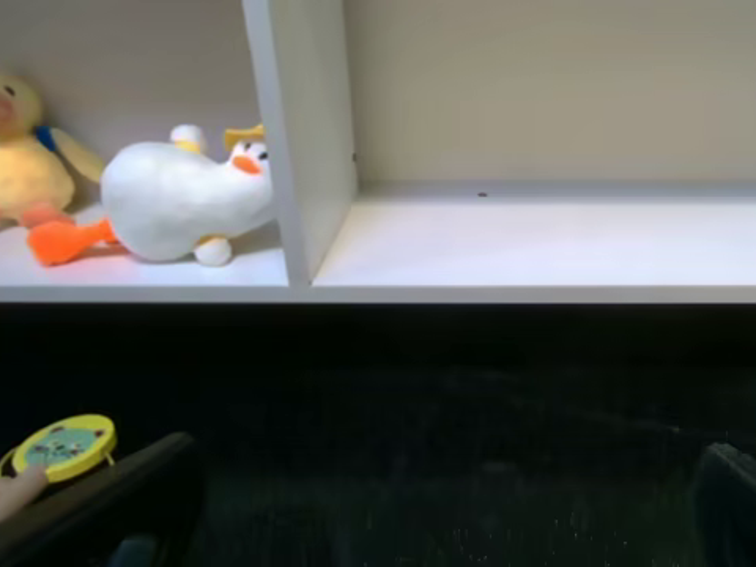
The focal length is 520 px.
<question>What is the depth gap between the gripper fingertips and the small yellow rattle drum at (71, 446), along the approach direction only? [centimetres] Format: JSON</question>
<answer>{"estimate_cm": 13.8}</answer>
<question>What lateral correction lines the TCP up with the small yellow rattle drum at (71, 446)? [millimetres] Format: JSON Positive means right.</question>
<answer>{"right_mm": -219}</answer>
